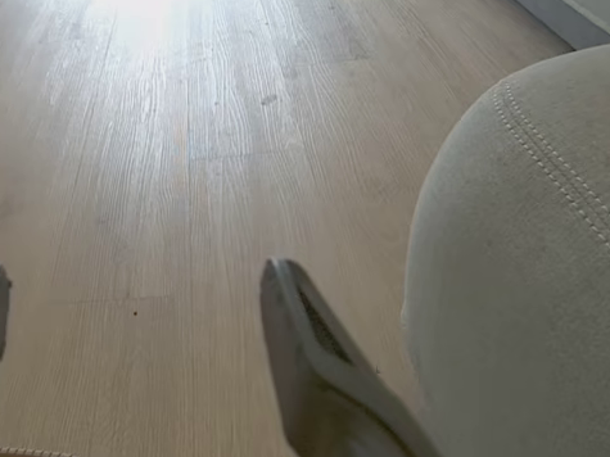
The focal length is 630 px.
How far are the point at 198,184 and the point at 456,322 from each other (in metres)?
0.573

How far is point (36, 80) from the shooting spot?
1.251 m

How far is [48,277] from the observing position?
78.7 centimetres

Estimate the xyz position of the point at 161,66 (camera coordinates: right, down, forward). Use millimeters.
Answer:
(-287, -332, 1267)

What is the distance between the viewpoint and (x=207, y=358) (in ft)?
2.277

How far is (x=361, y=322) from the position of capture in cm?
73.6

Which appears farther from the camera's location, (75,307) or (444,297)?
(75,307)

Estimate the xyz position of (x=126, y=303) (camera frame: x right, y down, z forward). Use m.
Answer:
(-0.212, 0.094, 0.756)

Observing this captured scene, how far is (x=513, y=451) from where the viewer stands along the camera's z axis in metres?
0.379

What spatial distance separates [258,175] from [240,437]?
1.416ft

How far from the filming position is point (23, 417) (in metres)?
0.626

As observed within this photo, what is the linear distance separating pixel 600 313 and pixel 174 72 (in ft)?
3.473

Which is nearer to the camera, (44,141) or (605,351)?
(605,351)

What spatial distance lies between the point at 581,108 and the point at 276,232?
509mm

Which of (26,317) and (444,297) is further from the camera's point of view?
(26,317)

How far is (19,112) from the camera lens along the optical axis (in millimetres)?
1142

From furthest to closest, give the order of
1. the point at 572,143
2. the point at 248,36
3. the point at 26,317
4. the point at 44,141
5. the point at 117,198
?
the point at 248,36, the point at 44,141, the point at 117,198, the point at 26,317, the point at 572,143

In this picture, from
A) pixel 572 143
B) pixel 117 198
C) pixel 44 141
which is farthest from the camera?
pixel 44 141

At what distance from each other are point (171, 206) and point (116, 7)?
90.1 cm

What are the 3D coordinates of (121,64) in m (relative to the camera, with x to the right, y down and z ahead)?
(-0.380, -0.346, 1.291)

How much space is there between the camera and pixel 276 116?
1.090 metres

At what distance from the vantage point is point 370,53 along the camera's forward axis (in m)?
1.253

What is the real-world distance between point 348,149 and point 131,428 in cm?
54.8
